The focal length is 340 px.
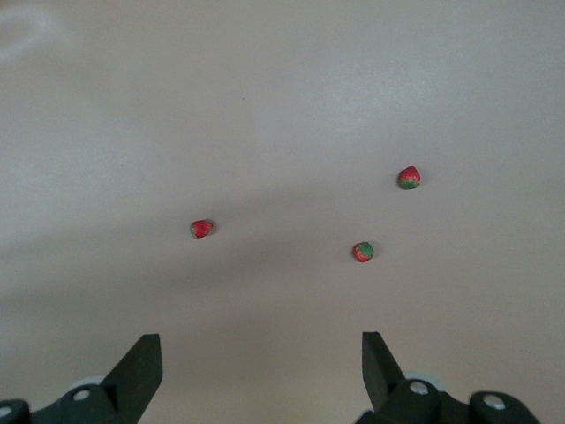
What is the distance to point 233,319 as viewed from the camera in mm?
649

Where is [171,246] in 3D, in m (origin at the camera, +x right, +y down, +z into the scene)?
(-0.208, 0.062, 0.629)

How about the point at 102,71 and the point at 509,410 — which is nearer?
the point at 509,410

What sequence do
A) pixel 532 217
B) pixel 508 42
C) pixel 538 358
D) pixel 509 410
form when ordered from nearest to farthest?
pixel 509 410
pixel 508 42
pixel 532 217
pixel 538 358

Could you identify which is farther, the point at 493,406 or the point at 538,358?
the point at 538,358

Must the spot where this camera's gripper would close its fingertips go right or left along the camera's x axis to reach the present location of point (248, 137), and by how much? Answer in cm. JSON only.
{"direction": "left", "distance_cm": 5.0}

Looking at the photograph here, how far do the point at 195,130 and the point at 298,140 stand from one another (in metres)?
0.177

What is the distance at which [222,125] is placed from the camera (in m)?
0.575

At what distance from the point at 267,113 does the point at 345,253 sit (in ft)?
0.899

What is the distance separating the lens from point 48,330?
697mm

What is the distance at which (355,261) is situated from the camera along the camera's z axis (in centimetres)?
60.4

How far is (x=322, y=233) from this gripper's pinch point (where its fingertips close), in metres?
0.442

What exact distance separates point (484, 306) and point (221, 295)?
47.4 centimetres

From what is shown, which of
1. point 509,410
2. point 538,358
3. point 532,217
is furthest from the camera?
point 538,358

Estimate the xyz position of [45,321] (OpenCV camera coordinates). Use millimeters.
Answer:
(-490, 221, 693)

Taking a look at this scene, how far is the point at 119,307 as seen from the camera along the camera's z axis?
2.184ft

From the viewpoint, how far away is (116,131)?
1.949 ft

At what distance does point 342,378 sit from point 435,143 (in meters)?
0.463

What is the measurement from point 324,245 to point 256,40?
14.02 inches

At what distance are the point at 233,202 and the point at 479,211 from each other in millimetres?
417

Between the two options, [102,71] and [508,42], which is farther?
[102,71]

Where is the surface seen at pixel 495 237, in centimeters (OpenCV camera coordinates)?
(35.6, 4.0, 57.1)

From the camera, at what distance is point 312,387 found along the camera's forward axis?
2.184 feet

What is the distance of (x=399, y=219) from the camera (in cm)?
58.1

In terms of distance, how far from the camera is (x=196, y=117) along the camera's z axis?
57.6cm

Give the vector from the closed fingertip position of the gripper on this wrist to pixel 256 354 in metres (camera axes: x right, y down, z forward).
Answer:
(-0.044, 0.214, 0.497)

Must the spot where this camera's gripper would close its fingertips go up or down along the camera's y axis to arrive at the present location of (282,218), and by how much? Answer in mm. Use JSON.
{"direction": "up", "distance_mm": 51}
